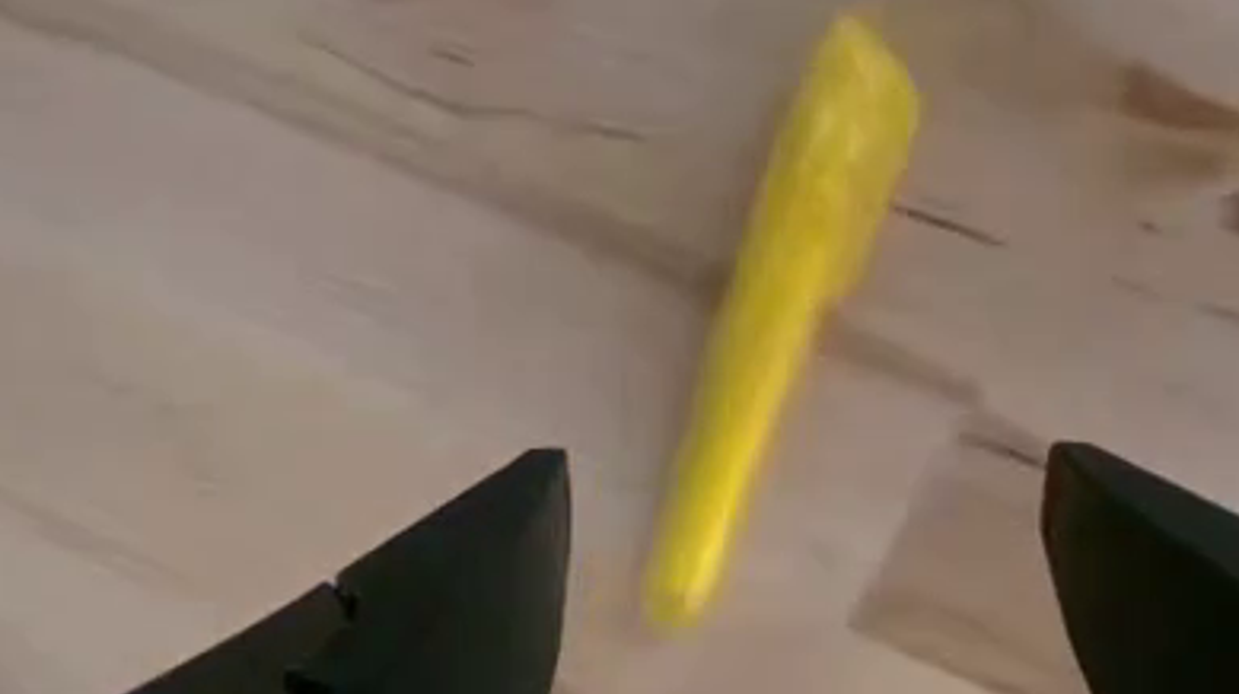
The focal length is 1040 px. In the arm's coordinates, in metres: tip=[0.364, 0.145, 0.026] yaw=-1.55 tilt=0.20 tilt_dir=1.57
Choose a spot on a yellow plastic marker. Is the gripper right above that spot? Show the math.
Yellow plastic marker: at (842, 144)
Where the gripper would land: (849, 365)
Error right in the image ≈ -0.002 m
Error up in the image ≈ 0.030 m
Image right, in the arm's axes = (cos(yaw), sin(yaw)) = (cos(-1.55), sin(-1.55)) = (0.021, -1.000)
Image up, in the arm's axes = (-sin(yaw), cos(yaw)) = (1.000, 0.021)
Move = error right × image right + error up × image up = -0.002 × (0.021, -1.000) + 0.030 × (1.000, 0.021) = (0.030, 0.003) m
Goal = tip + move = (0.364, 0.145) + (0.030, 0.003) = (0.394, 0.148) m
Distance to move = √(0.030² + 0.003²) = 0.030 m
Lined up (within 0.02 m)? 0.030 ≥ 0.02, so no
